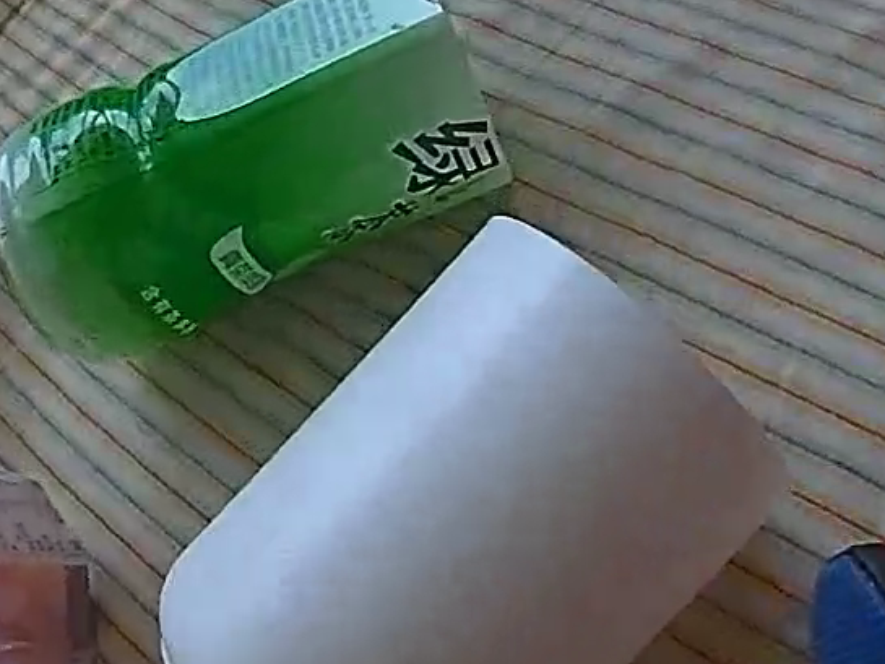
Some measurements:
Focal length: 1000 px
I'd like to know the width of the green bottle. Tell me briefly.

5.6 centimeters

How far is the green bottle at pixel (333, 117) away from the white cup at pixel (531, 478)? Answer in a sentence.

I'd say 9.7 centimeters.

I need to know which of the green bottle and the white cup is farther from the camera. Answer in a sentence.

The green bottle is deeper.

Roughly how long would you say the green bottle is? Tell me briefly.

Somewhere around 11.3 centimeters.

